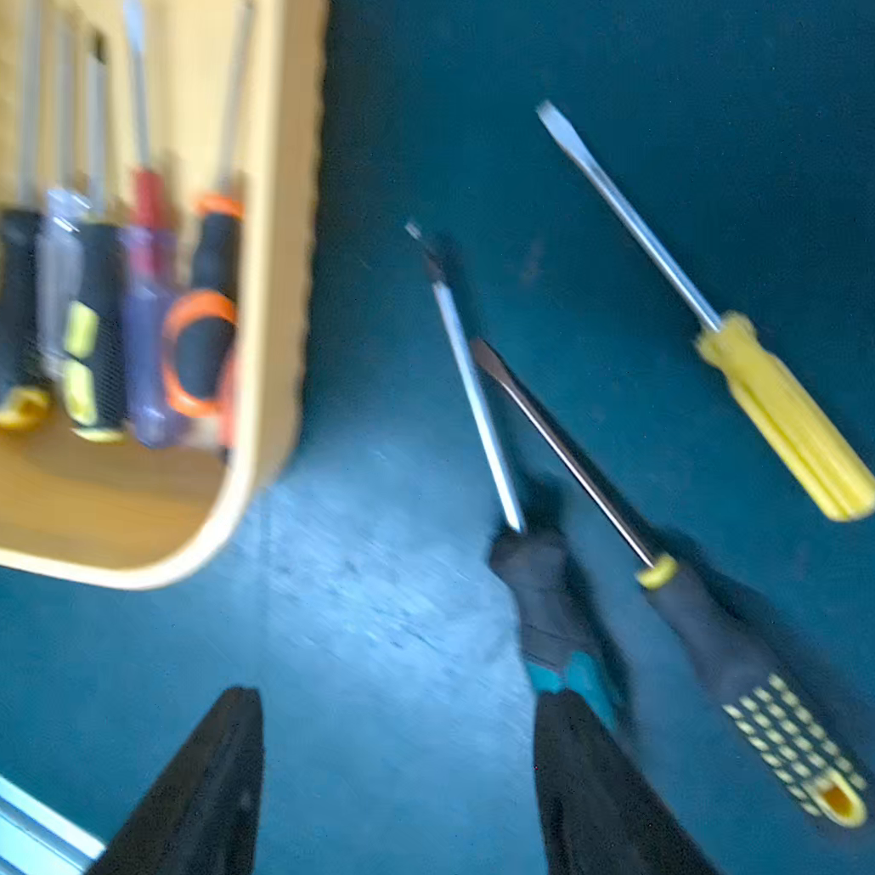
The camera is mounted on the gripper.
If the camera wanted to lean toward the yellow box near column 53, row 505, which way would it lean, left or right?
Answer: Left
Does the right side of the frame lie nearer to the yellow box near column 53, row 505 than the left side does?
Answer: No
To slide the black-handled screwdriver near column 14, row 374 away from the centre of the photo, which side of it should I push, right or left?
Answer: Right
